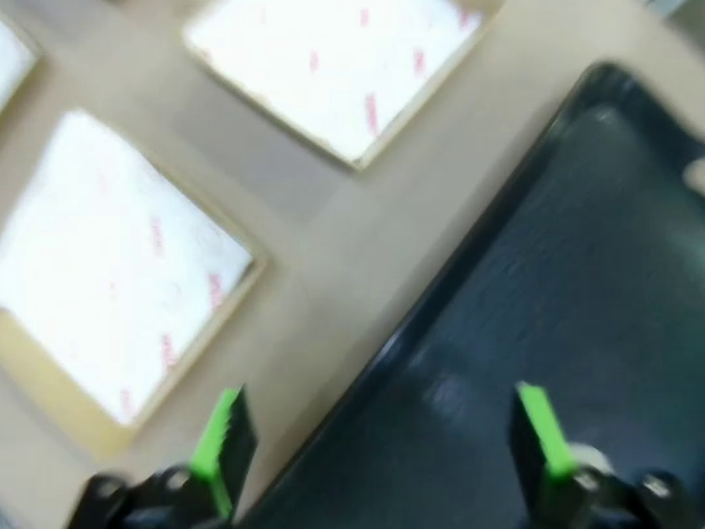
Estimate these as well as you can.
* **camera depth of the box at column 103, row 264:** 24 cm
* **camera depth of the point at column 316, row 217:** 25 cm
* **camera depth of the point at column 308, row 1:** 26 cm
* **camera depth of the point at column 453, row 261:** 23 cm
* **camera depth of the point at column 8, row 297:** 24 cm
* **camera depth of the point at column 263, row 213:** 25 cm
